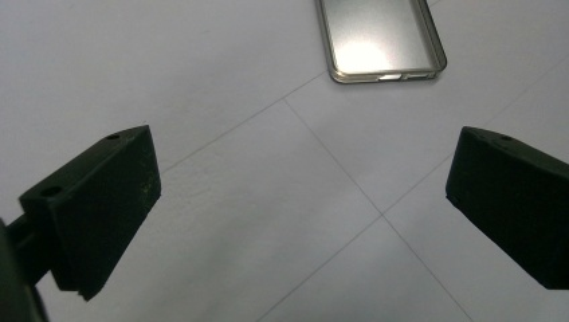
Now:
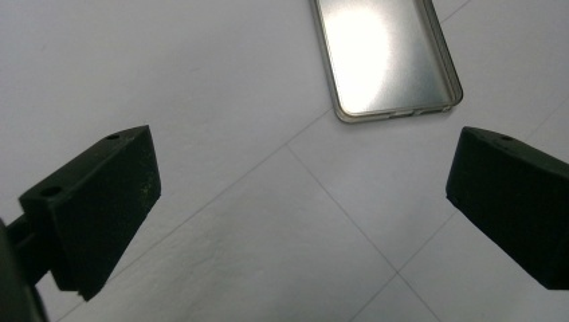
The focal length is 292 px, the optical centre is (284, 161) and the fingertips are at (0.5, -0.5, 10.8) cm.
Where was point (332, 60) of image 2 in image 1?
[329, 27]
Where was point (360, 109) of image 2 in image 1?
[353, 69]
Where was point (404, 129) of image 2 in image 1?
[393, 92]
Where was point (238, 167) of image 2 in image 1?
[238, 114]
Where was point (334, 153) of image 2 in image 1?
[327, 108]
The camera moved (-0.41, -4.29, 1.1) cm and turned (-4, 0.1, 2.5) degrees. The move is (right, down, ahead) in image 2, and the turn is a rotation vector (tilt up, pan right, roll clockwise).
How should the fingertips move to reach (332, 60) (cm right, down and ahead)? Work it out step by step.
In image 1: (329, 27)
Lens distortion: small
Corrected for the turn = (329, 27) rotated by (4, -0.1, -2.5) degrees = (324, 0)
Disparity in y = 0 - 60 = -60 px
Pixels from centre = 0 - 161 = -161 px
Depth = (focal length * move down - pixels from centre * move ahead) / disparity = (292 * (-4.29) - (-161) * 1.1) / (-60) = (-1252.68 - (-177.1)) / (-60) = -1075.58 / (-60) = 17.9 cm
Right of the camera = (x - centre x) * depth / focal length = (332 - 284) * 17.9 / 292 = 2.9 cm
Down from the camera = (y - centre y) * depth / focal length = (60 - 161) * 17.9 / 292 = -6.2 cm
From the fingertips = (right, down, depth) - fingertips = (2.9, -6.2, 17.9) - (0.5, -0.5, 10.8) = (2.4, -5.7, 7.1) cm
Is that point where the fingertips would close? no
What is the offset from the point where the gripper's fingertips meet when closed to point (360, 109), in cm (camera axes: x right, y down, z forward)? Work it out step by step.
In image 1: (353, 69)
Lens distortion: small
Corrected for the turn = (353, 69) rotated by (4, -0.1, -2.5) degrees = (350, 43)
Disparity in y = 43 - 109 = -66 px
Pixels from centre = 43 - 161 = -118 px
Depth = (focal length * move down - pixels from centre * move ahead) / disparity = (292 * (-4.29) - (-118) * 1.1) / (-66) = (-1252.68 - (-129.8)) / (-66) = -1122.88 / (-66) = 17.0 cm
Right of the camera = (x - centre x) * depth / focal length = (360 - 284) * 17.0 / 292 = 4.4 cm
Down from the camera = (y - centre y) * depth / focal length = (109 - 161) * 17.0 / 292 = -3.0 cm
From the fingertips = (right, down, depth) - fingertips = (4.4, -3.0, 17.0) - (0.5, -0.5, 10.8) = (3.9, -2.5, 6.2) cm
Is that point where the fingertips would close? no
